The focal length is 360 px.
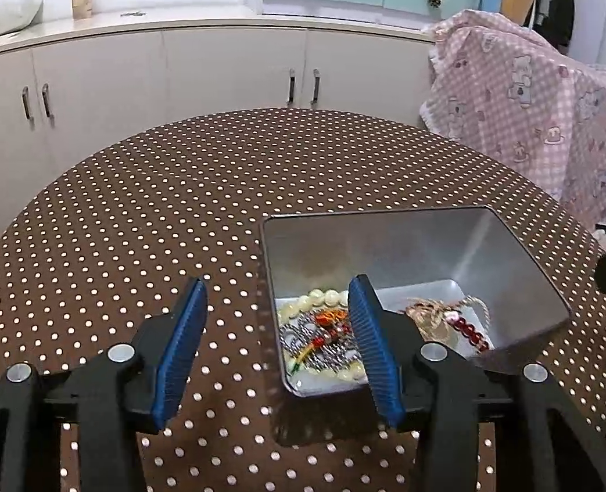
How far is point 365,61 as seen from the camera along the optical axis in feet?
2.916

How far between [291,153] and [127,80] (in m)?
0.674

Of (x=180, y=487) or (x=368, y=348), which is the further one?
(x=180, y=487)

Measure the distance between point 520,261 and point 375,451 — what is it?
0.125m

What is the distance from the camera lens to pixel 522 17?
0.865m

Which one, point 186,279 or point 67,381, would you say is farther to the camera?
point 186,279

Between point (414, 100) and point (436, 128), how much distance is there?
0.111 meters

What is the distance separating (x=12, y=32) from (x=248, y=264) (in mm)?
1279

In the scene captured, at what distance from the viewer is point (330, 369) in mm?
179

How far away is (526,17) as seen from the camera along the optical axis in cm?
86.9

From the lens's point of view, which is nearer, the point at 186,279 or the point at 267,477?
the point at 267,477

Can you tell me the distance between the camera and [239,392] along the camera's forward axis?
0.170m

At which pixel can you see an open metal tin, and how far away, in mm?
(414, 241), 201 mm

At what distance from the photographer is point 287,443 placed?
146 mm

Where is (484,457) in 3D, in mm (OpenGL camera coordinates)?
(95, -114, -148)

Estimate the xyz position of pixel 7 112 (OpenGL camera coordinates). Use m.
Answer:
(-0.826, 0.341, -0.700)

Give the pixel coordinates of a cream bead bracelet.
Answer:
[321,298]

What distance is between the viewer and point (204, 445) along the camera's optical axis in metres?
0.145

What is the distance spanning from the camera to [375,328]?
9.5cm
